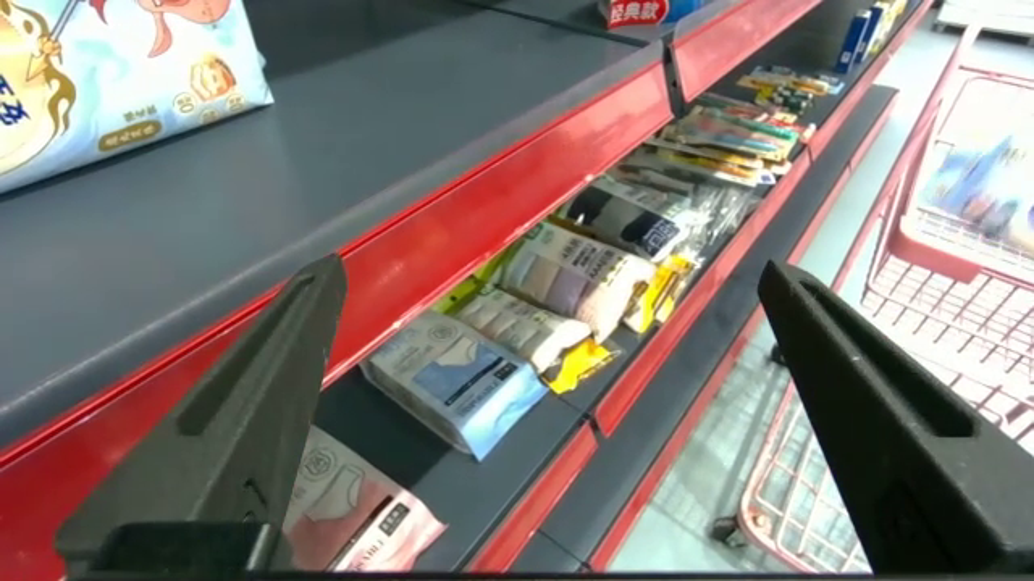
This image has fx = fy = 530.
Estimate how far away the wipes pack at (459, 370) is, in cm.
62.6
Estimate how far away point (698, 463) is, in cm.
112.5
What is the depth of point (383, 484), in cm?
51.9
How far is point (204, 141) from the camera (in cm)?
24.4
